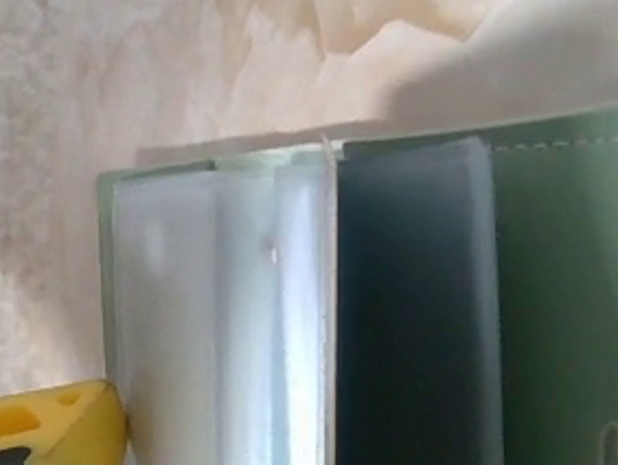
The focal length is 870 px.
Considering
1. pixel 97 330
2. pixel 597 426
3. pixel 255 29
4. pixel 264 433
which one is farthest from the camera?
pixel 97 330

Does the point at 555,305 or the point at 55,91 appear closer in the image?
the point at 555,305

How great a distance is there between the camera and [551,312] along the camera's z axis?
3.57 inches

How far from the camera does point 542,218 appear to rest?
0.303ft

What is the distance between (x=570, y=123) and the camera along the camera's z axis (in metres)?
0.09

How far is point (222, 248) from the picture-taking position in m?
0.15

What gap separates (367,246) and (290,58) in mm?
51

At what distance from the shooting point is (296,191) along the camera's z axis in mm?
127

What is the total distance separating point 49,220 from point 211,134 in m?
0.13

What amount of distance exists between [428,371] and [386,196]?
0.02m

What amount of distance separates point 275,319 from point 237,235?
1.9cm

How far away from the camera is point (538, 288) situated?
0.09 metres

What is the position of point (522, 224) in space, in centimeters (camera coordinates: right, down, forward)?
(2.4, -0.1, 9.5)

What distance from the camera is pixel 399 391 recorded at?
4.13 inches

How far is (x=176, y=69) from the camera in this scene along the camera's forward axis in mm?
193

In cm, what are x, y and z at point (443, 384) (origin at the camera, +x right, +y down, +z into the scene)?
(1.6, 1.8, 9.9)

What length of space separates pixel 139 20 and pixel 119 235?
0.175 feet

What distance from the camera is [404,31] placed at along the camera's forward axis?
0.12 metres

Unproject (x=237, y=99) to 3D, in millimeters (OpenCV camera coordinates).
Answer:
(-13, -25, 167)

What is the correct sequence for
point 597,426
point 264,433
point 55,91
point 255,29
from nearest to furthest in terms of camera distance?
point 597,426
point 264,433
point 255,29
point 55,91

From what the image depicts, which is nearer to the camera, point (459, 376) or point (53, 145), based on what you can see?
point (459, 376)

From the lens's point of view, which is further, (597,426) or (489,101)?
(489,101)

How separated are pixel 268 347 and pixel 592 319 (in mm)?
62
